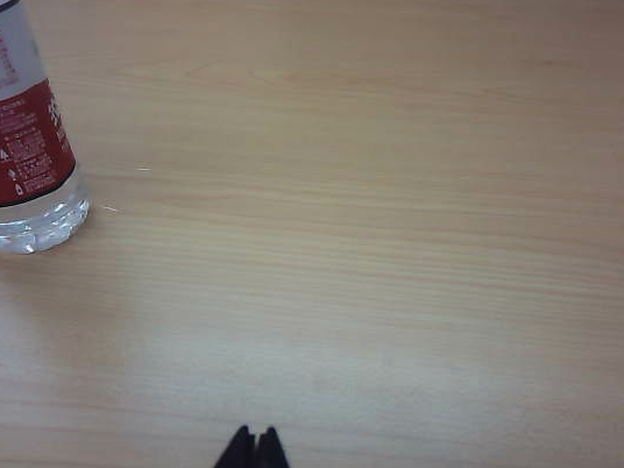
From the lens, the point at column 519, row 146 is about 40.7 centimetres away.
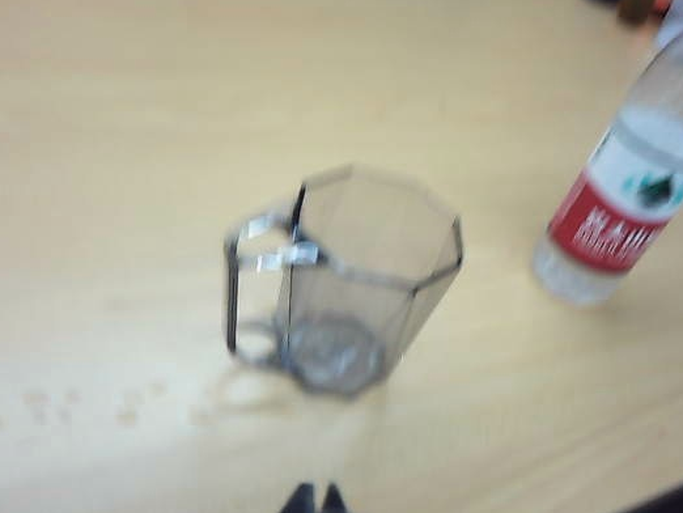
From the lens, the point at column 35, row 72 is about 50.2 centimetres away.
